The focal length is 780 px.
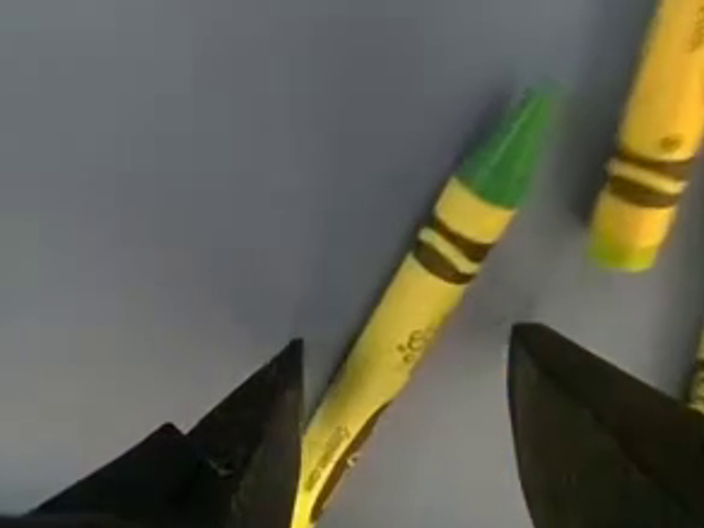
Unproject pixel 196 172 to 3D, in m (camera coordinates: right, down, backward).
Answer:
(-0.019, -0.011, -0.095)

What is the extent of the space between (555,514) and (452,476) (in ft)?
0.166

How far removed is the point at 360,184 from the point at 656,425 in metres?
0.044

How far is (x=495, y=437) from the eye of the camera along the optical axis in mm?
132

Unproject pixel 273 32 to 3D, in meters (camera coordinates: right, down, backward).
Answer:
(-0.009, -0.026, -0.085)

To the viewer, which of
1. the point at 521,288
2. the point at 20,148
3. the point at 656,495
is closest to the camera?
the point at 656,495

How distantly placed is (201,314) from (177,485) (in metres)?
0.047

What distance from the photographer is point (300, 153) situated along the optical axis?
95 mm

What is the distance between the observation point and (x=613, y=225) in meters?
0.097

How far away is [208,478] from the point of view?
6.5 cm

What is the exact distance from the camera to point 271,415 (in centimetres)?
8.1

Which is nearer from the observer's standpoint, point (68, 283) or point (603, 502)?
point (603, 502)

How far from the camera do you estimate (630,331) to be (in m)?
0.120

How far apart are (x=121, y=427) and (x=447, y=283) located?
0.056 meters

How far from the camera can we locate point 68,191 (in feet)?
0.309

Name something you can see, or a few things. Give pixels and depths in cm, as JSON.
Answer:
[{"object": "green-tipped crayon", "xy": [418, 278], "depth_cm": 10.2}]

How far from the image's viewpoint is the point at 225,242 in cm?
10.2

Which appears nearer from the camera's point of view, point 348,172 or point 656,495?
point 656,495
